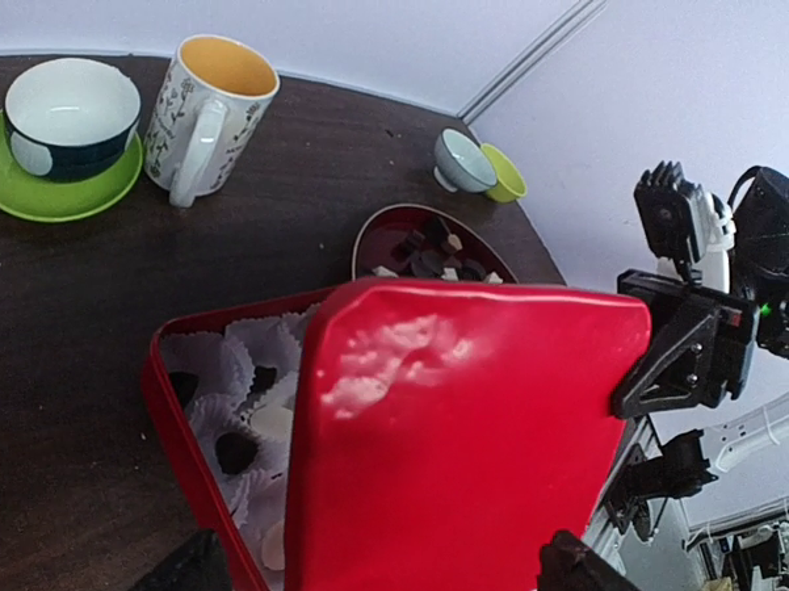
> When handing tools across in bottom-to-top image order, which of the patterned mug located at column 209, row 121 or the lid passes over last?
The patterned mug.
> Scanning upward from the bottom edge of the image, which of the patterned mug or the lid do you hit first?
The lid.
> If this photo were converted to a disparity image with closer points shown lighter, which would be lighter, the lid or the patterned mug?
The lid.
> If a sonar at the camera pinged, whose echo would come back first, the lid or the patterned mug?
The lid.
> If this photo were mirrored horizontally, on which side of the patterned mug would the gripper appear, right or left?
Left.
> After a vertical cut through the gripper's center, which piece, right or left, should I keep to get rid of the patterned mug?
Right.
